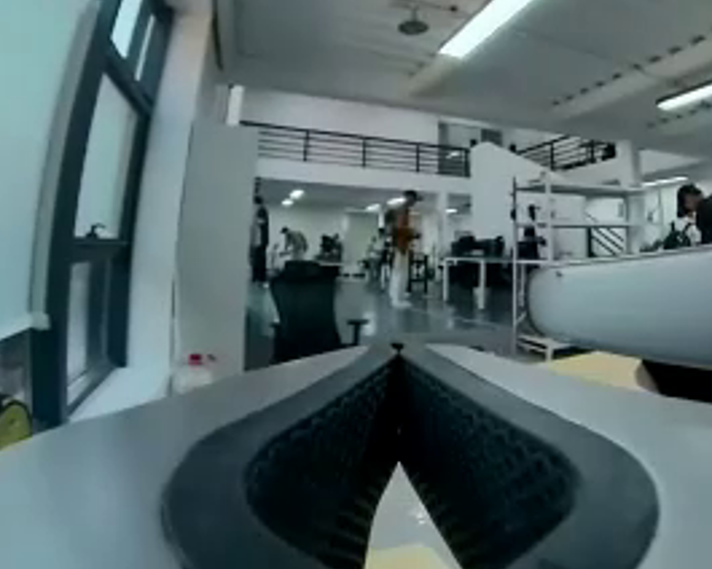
the depth at the spot at (237, 264)? [cm] A rough figure will do. Say it as you would aloud. -> two hundred thirty-eight centimetres
the depth at the spot at (589, 127)? [cm] A rough figure will do. Say it as you would aloud. -> three hundred ninety-seven centimetres
the depth at the spot at (675, 41)? [cm] A rough figure will do. Say it as you would aloud. -> two hundred thirty-five centimetres
the depth at the spot at (694, 36)? [cm] A rough figure will do. Say it as you would aloud. -> two hundred twenty-two centimetres
the depth at the spot at (38, 124)? [cm] A rough figure will do. Say it as you would aloud. -> one hundred thirteen centimetres
the depth at the spot at (541, 143)? [cm] A rough figure will do. Say it as you would aloud. -> five hundred nine centimetres
how far away is the spot at (157, 328) from the camera in this shot
[cm] A rough figure will do. Say it as you would aloud. -> two hundred twenty-six centimetres
